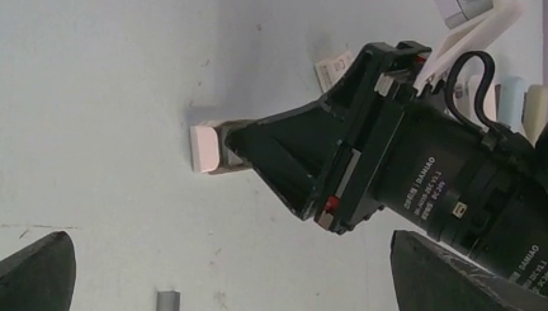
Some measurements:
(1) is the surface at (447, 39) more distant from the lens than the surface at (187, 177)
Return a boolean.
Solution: False
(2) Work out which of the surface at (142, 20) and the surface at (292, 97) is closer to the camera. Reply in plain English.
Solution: Of the surface at (142, 20) and the surface at (292, 97), nearest the camera position is the surface at (142, 20).
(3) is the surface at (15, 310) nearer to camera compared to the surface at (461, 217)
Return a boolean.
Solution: True
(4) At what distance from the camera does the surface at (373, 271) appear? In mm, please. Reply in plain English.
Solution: In camera coordinates, the surface at (373, 271) has a depth of 482 mm.
